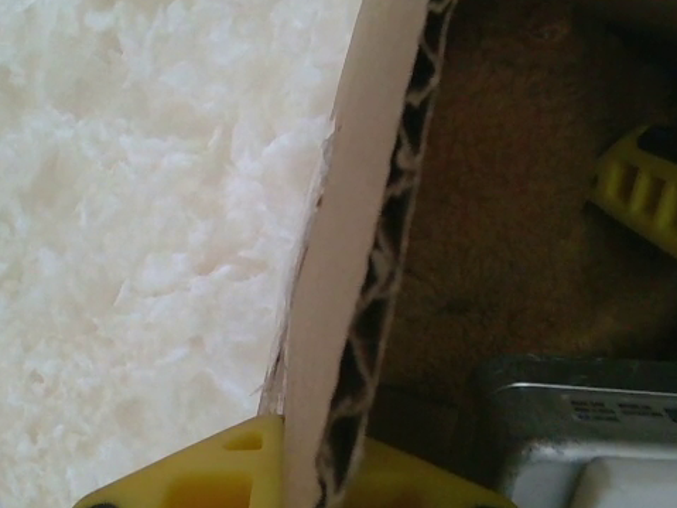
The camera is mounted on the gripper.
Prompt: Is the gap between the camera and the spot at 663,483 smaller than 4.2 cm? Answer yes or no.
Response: No.

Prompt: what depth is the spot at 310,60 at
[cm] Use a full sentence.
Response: The camera's distance to the spot at 310,60 comes out to 33.5 cm.

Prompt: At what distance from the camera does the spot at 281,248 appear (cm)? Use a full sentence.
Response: Measured from the camera, the spot at 281,248 is 35.1 cm away.

